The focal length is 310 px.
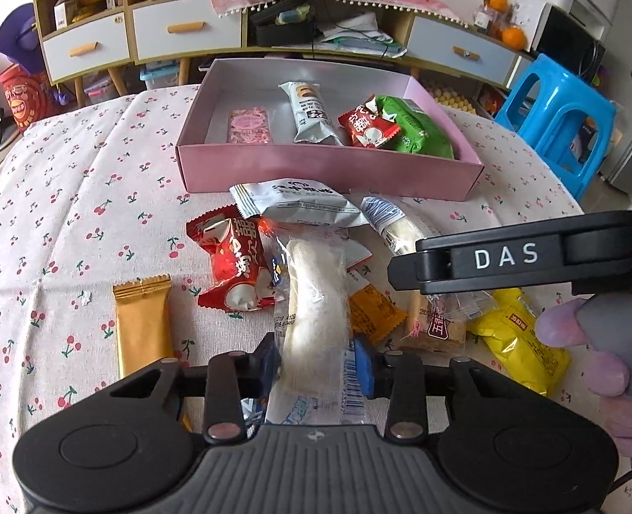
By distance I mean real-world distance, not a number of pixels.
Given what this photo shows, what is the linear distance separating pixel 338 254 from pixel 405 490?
5.24 inches

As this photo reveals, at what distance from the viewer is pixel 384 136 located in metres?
0.260

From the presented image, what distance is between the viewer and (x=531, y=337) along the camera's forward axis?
0.535 feet

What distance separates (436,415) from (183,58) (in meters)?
1.137

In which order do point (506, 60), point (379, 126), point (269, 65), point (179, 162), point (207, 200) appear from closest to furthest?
point (179, 162) < point (207, 200) < point (379, 126) < point (269, 65) < point (506, 60)

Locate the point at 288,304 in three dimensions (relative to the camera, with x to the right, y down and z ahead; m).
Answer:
(-0.013, 0.023, 0.148)

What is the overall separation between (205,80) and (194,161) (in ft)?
0.399

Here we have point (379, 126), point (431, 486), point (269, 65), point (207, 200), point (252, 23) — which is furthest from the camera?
point (252, 23)

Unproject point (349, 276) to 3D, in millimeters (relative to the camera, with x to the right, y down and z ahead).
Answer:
(21, 12, 189)

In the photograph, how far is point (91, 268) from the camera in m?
0.177

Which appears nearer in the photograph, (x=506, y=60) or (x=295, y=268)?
(x=295, y=268)

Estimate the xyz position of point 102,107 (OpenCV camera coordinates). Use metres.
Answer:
(-0.289, -0.206, 0.309)

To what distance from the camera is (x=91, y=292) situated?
0.167m

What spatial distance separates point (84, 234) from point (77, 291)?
0.051 m

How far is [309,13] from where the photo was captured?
2.415 ft

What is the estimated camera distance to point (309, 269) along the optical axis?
0.499ft

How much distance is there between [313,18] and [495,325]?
102.0 cm

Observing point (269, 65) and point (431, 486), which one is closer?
point (431, 486)

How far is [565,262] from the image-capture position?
0.214 ft

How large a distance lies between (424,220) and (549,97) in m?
0.853

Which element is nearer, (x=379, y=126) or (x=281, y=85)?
(x=379, y=126)

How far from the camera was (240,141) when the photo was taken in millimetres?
227

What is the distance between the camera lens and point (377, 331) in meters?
0.173
